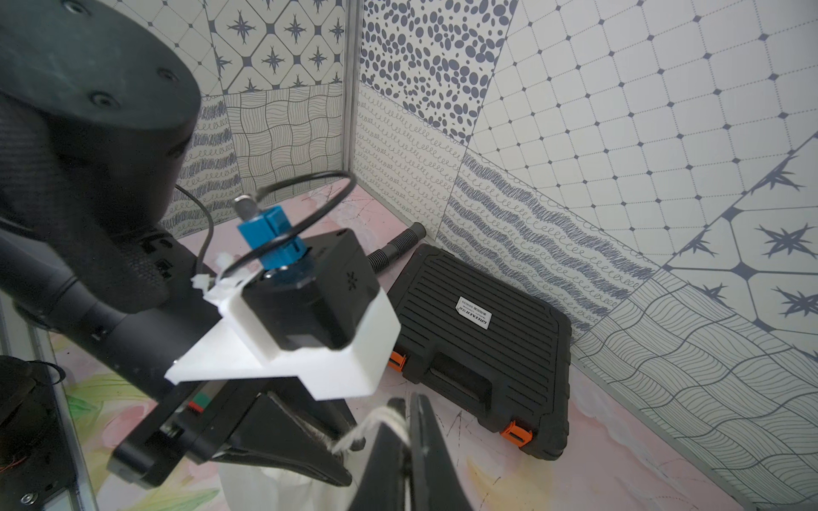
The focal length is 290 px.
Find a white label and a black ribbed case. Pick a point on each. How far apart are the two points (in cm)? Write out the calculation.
White label: at (470, 309), depth ≈ 57.5 cm
Black ribbed case: at (498, 369), depth ≈ 50.1 cm
Gap across the image ≈ 9.0 cm
Depth gap = 57.5 − 50.1 = 7.4 cm
Distance = √(gap across the image² + depth gap²) = √(9.0² + 7.4²) = 11.7 cm
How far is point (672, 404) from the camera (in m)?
0.557
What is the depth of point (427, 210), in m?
0.808
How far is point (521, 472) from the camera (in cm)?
47.4
